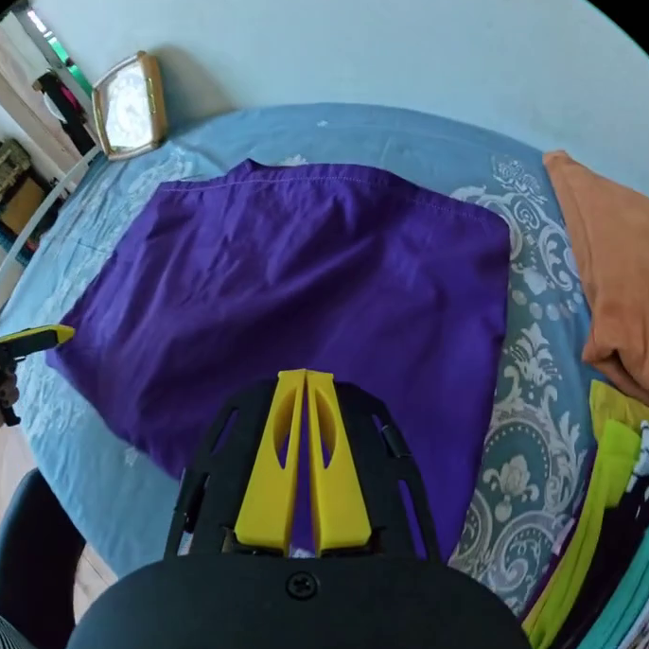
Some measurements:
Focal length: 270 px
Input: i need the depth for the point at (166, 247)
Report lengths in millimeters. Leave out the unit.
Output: 463
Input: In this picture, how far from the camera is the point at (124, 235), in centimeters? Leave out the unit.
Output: 54.7
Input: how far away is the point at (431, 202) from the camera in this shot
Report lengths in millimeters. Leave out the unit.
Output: 385
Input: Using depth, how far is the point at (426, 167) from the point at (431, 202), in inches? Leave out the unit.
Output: 6.2
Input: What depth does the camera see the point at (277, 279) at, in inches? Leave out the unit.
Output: 14.0
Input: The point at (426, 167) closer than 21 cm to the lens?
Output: No.
